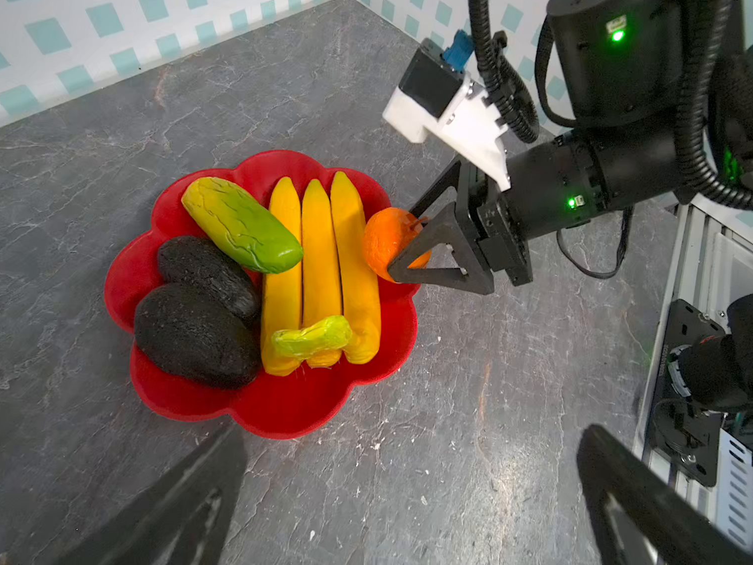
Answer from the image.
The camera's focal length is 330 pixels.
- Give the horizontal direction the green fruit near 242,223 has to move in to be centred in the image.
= right
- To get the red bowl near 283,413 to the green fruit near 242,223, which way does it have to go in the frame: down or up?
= up
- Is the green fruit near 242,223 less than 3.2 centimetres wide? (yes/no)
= No.
